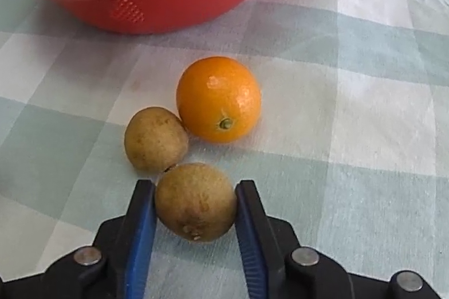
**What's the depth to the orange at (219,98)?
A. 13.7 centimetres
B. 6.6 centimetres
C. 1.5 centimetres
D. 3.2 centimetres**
A

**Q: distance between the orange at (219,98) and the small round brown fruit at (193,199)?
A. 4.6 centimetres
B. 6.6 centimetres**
A

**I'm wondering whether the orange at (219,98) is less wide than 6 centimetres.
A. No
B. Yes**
B

